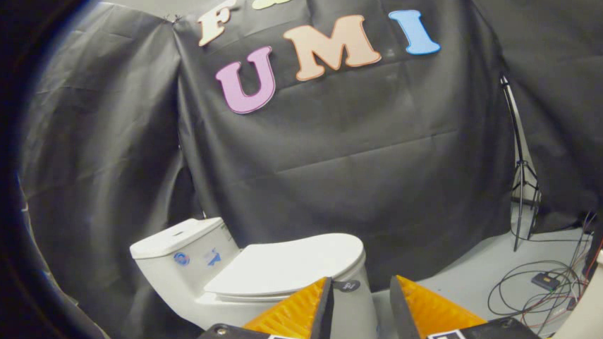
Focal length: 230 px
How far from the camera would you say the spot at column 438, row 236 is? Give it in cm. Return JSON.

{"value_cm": 75.4}

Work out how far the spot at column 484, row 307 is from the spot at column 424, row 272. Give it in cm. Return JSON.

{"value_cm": 35.2}

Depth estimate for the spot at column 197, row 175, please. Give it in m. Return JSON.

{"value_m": 0.932}

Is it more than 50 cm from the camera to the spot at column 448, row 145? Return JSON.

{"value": true}

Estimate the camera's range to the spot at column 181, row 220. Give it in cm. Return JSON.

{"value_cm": 81.7}

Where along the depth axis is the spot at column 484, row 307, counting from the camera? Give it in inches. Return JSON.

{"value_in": 16.5}

